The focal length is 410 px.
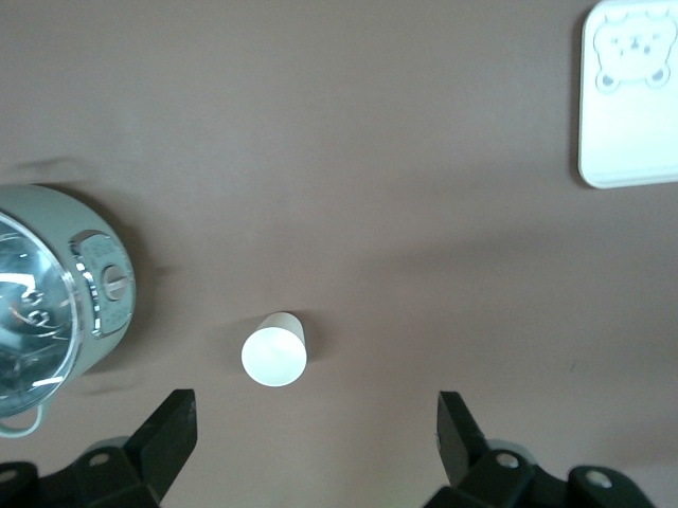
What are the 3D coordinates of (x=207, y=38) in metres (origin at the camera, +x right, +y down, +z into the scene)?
(-0.162, -0.264, 0.488)

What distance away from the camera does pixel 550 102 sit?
0.51m

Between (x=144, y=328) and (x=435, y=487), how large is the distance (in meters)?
0.49

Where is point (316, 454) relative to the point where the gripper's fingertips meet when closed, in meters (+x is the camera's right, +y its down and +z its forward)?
(-0.029, 0.231, 0.447)

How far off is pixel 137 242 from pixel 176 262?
0.06 meters

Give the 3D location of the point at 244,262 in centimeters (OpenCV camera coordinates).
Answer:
(-13.1, 0.6, 54.8)

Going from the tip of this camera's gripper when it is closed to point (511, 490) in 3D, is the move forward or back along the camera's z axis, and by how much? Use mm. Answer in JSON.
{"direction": "back", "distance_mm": 72}

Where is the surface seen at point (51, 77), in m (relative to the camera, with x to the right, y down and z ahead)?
(-0.352, -0.219, 0.493)

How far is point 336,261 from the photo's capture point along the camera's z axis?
551 millimetres

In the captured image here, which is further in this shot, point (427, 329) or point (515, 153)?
point (427, 329)

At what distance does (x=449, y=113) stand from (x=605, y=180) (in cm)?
22.3

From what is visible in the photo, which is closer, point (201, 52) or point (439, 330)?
point (201, 52)

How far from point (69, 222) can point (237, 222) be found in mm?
186

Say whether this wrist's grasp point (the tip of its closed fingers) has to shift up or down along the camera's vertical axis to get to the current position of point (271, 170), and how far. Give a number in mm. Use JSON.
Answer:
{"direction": "up", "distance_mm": 174}

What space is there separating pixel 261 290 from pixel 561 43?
491mm

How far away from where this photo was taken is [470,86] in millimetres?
507

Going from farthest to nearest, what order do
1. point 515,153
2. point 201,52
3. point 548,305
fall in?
1. point 548,305
2. point 515,153
3. point 201,52

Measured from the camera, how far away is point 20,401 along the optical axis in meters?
0.45

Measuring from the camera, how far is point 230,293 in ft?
1.83

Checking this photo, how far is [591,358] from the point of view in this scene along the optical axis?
588 millimetres

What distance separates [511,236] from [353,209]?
215 mm

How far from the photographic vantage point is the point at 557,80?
508 millimetres

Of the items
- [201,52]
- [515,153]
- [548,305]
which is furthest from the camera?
[548,305]

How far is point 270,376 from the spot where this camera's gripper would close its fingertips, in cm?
34.3

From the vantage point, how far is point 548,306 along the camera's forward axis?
57.0 centimetres

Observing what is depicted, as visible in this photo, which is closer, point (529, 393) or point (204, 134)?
point (204, 134)

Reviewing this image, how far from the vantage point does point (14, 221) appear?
398 millimetres
